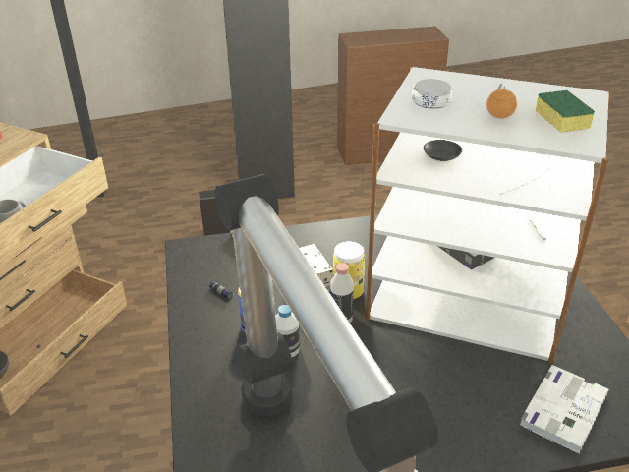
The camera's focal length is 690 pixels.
(1) Is the bottle seen at (343, 290) less than 200 centimetres from the camera?
Solution: Yep
(2) Give me the range from the camera to the book seen at (564, 408). (in centimetres) A rough figure will do. Spell it out.
Solution: One hundred forty-eight centimetres
(3) Estimate how far the bottle seen at (343, 290) lies from the spot at (550, 34) in the physical scene. (in centimetres) A rough figure will do. Spell it out.
Solution: Four hundred eighteen centimetres
(4) What's the 3D distance the book seen at (564, 408) to the bowl seen at (442, 149)? (in centimetres) A rough figure will do. Spell it out.
Solution: Sixty-three centimetres
(5) From the can seen at (431, 93), how far is the spot at (608, 442)? (in centimetres) A rough figure will do. Spell it out.
Solution: Eighty-one centimetres
(6) Can you tell if the can seen at (431, 93) is more than 300 centimetres away from the camera?
Solution: Nope
(7) Find the real distance, not the image one, between the spot at (1, 164) and the spot at (252, 380). (in centimetres) A rough figure will do. Spell it out.
Solution: One hundred forty-nine centimetres
